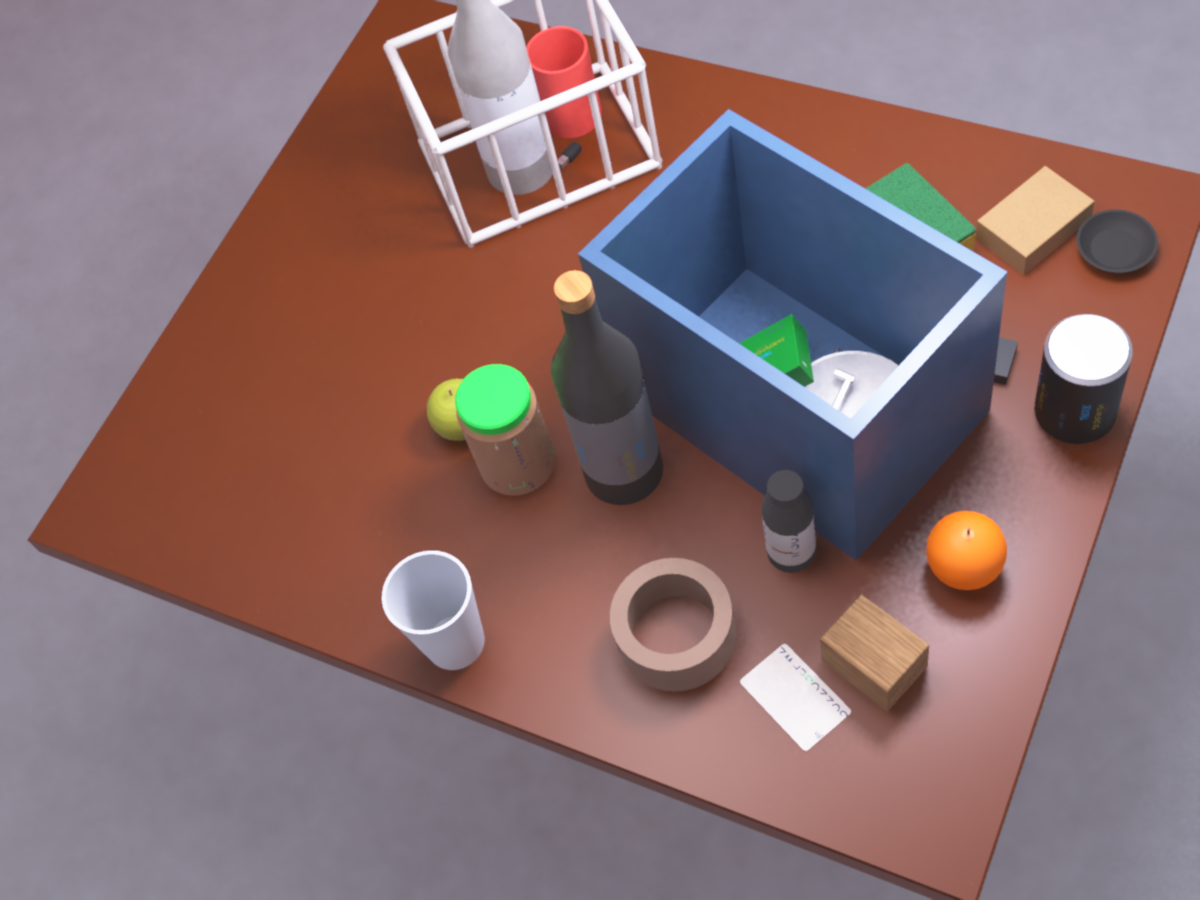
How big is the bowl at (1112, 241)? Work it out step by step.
Physical size ≈ 7.5 cm
Edges: (1077, 241), (1157, 241)
Apparent size = 1157 - 1077 = 80 px
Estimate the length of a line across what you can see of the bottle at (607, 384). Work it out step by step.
Physical size ≈ 7.4 cm
Edges: (559, 400), (642, 374)
Apparent size = √((642 - 559)² + (400 - 374)²) = 87 px
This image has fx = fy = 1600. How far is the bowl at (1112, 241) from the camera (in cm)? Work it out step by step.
Depth = focal length · physical size / apparent size = 1600 · 7.5 / 80 = 150.0 cm
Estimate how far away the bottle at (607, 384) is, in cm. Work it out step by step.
Depth = focal length · physical size / apparent size = 1600 · 7.4 / 87 = 136.1 cm
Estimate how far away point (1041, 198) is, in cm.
156.7
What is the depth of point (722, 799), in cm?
134.7
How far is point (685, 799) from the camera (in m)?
1.368
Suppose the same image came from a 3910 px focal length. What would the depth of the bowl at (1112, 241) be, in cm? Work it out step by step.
Depth = focal length · physical size / apparent size = 3910 · 7.5 / 80 = 366.6 cm
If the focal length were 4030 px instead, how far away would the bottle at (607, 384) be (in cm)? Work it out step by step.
Depth = focal length · physical size / apparent size = 4030 · 7.4 / 87 = 342.8 cm
